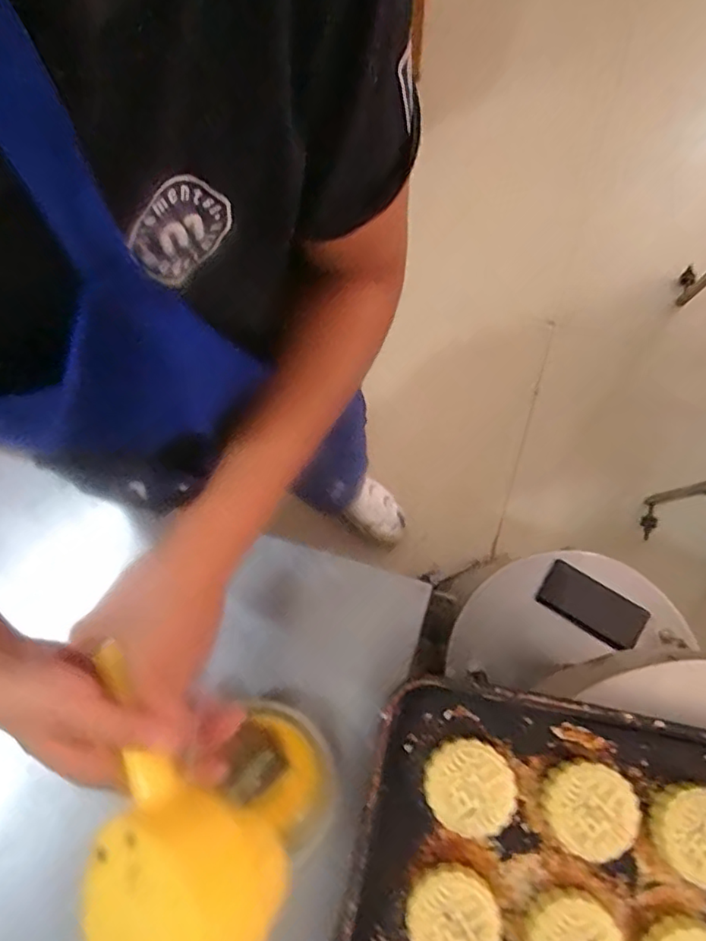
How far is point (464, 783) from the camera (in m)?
0.45
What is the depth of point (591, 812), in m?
0.44
